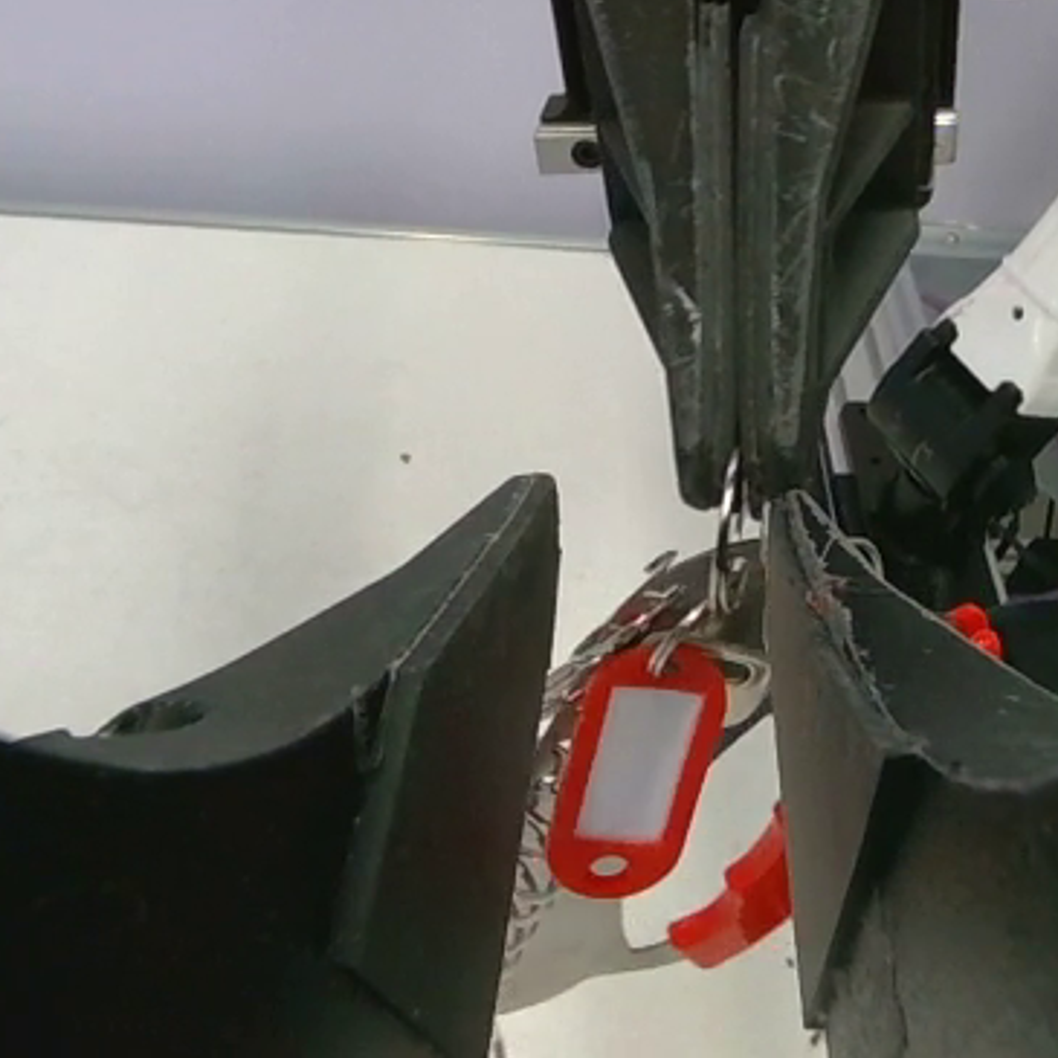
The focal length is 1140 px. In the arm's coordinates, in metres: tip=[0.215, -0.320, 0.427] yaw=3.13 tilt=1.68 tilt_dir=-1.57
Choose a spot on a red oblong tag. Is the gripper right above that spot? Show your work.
Red oblong tag: pixel (642, 766)
Spot straight below the gripper: (638, 627)
Gap right in the picture ~ 0.003 m
Gap up in the picture ~ -0.011 m
Picture right, in the arm's axes = (cos(yaw), sin(yaw)) = (cos(3.13), sin(3.13)) = (-1.000, 0.012)
Picture up, in the arm's axes = (-sin(yaw), cos(yaw)) = (-0.012, -1.000)
Move = gap right * picture right + gap up * picture up = 0.003 * (-1.000, 0.012) + (-0.011) * (-0.012, -1.000) = (-0.003, 0.011) m
New position = tip + move = (0.215, -0.320) + (-0.003, 0.011) = (0.212, -0.309) m
Length of the move = sqrt((-0.003)**2 + 0.011**2) = 0.011 m
Lined up (within 0.02 m)? 0.011 < 0.02, so yes
